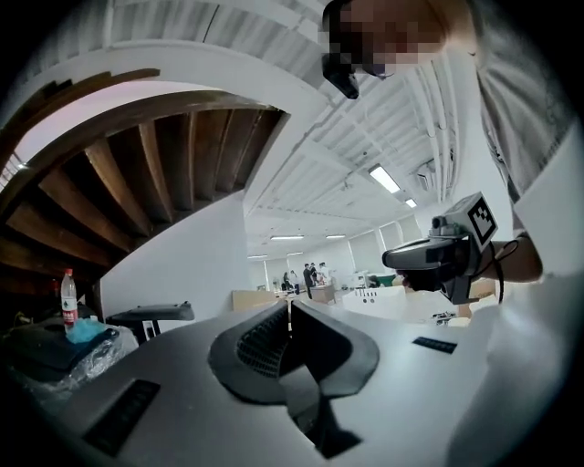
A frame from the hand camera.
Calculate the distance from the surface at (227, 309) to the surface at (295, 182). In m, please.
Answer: 1.954 meters.
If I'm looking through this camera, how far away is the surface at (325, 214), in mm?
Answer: 3446 millimeters.
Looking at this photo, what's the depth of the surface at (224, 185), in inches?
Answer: 61.2 inches.
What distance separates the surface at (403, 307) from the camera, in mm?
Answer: 2364 millimeters.
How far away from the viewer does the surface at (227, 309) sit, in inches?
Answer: 53.2 inches.
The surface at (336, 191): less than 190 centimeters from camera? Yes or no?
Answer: No.
